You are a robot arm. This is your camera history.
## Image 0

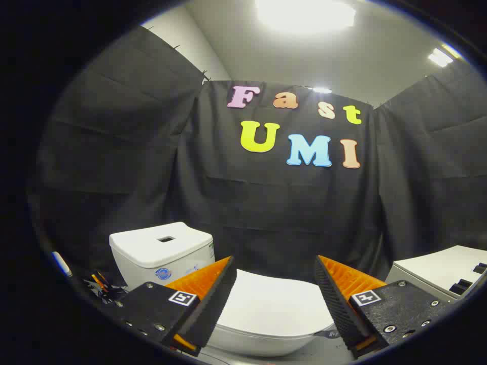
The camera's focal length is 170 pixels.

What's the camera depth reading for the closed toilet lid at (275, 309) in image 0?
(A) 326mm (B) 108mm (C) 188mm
(A)

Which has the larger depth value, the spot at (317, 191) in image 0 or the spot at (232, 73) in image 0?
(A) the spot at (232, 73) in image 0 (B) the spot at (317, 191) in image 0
(A)

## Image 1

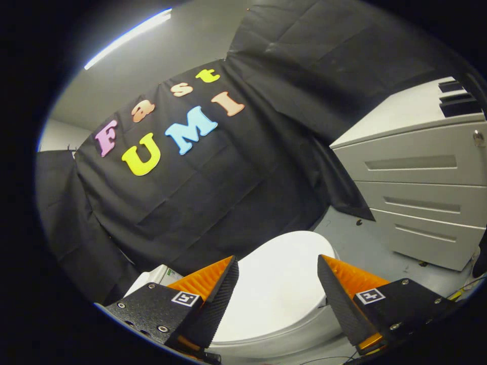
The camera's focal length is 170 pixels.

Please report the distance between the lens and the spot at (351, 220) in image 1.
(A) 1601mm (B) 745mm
(B)

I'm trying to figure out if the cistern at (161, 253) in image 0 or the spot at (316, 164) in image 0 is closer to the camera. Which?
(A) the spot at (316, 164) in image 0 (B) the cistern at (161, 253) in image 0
(B)

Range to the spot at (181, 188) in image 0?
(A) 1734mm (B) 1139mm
(B)

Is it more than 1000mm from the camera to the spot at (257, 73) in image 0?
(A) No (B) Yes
(B)

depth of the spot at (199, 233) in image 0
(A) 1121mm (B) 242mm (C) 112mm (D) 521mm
(D)

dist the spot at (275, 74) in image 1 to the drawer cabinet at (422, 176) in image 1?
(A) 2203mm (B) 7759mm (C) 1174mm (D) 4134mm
(C)

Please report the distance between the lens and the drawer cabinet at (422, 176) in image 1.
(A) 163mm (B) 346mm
(A)

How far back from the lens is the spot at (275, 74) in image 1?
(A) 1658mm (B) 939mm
(B)

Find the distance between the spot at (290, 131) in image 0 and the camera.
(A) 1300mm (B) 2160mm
(A)

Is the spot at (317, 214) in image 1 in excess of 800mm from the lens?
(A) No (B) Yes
(B)

